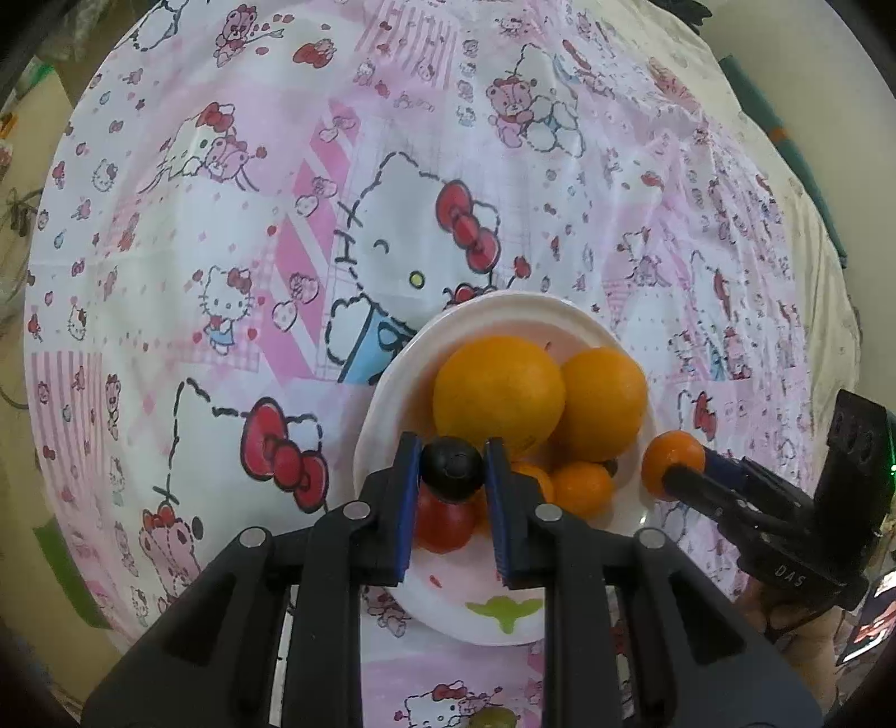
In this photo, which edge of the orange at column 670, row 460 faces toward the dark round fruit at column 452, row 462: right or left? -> left
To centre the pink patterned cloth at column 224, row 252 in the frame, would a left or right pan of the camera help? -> left
